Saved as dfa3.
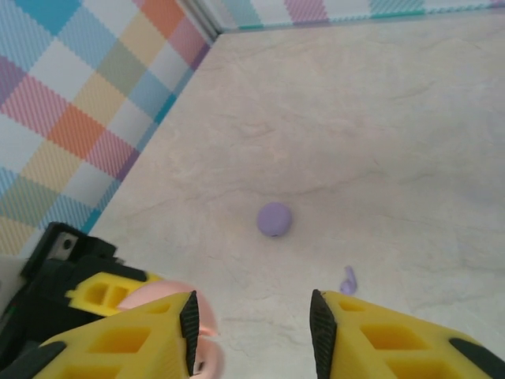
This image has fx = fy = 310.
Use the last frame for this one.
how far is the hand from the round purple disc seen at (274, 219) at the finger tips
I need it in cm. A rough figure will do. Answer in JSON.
{"value_cm": 34}
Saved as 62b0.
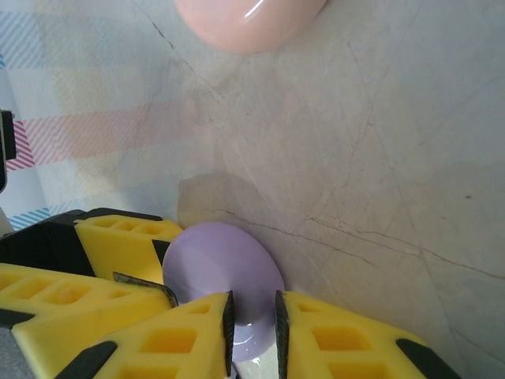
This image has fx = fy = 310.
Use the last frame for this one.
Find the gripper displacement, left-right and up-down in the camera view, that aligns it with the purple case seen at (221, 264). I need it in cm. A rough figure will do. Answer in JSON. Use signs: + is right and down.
{"right_cm": -1, "down_cm": -1}
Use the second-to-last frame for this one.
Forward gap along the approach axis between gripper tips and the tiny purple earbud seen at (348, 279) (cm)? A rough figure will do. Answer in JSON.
{"value_cm": 21}
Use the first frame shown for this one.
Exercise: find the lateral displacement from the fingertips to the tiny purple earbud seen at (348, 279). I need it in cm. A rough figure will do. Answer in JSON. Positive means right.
{"right_cm": 11}
